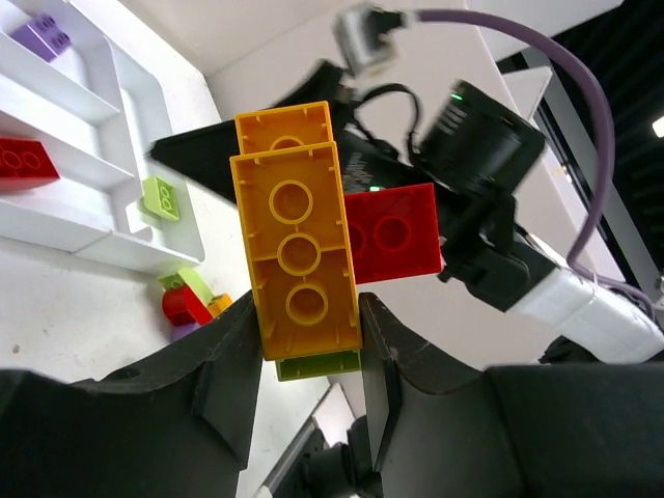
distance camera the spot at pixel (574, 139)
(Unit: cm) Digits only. 294.8
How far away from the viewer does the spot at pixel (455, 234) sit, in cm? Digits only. 29.6
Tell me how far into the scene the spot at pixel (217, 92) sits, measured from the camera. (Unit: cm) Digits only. 89.9
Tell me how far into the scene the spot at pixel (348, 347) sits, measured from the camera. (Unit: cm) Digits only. 12.8
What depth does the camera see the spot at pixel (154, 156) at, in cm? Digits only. 24.2
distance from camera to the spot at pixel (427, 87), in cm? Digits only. 79.3
